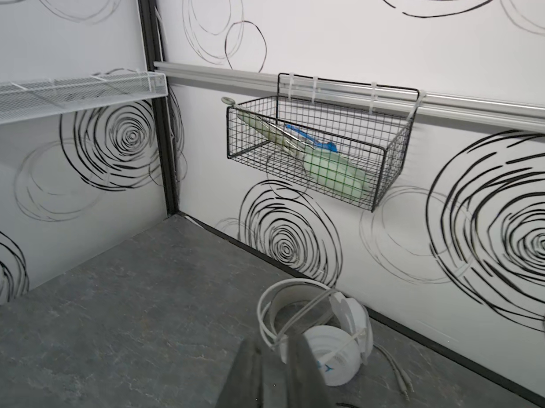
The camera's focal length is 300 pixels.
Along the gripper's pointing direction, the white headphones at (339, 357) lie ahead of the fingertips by 23 centimetres.
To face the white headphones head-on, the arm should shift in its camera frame down.
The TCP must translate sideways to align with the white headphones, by 11 centimetres right.
